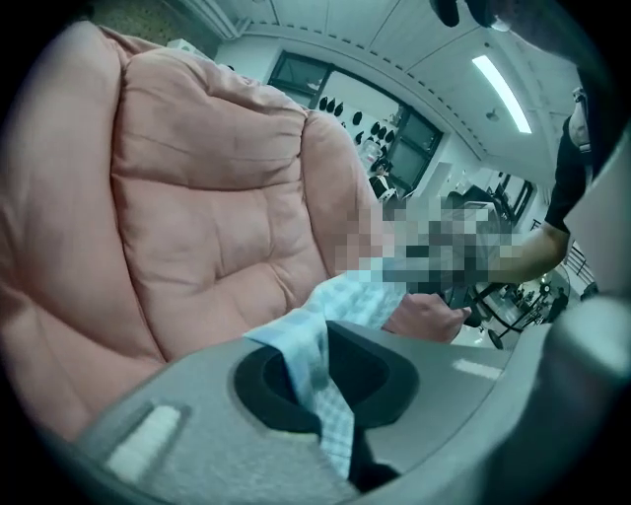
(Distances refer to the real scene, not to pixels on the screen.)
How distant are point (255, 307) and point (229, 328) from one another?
5.4cm

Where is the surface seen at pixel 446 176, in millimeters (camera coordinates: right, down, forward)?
(2367, -1307, 2102)

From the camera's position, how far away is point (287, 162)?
0.268 metres

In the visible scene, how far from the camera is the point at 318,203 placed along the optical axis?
340 millimetres

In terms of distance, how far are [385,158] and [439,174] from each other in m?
1.118

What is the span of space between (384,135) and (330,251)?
10.577 ft

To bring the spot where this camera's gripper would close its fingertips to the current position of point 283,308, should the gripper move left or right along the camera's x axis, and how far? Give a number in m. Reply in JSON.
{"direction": "left", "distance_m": 0.074}

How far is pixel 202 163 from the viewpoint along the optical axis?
0.485 feet

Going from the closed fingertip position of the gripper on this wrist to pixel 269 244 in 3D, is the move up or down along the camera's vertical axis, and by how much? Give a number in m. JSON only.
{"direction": "up", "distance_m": 0.058}

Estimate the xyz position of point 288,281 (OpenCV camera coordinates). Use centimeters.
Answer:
(-5.8, 6.8, 28.0)

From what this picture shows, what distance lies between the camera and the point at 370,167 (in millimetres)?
2261

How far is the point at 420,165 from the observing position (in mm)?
2618

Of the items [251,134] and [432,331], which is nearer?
[251,134]

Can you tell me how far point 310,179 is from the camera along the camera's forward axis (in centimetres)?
33.3

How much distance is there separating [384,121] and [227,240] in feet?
11.302

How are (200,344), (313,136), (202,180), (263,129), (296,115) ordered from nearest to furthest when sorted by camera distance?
1. (200,344)
2. (202,180)
3. (263,129)
4. (296,115)
5. (313,136)

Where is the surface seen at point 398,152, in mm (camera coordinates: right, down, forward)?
(1637, -1921, 2524)

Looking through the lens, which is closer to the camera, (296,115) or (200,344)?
(200,344)

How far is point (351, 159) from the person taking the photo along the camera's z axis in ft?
1.091

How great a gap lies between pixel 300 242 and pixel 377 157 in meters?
2.548

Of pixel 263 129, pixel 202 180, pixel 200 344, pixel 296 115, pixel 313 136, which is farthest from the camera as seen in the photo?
pixel 313 136

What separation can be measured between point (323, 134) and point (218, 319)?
428 mm

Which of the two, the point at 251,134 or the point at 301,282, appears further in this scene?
the point at 301,282

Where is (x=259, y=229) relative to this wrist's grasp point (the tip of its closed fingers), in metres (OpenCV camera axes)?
(-0.106, -0.082, 0.128)

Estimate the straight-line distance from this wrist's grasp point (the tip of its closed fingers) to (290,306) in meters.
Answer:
0.193

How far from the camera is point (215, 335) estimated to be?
153mm

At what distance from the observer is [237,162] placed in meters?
0.189
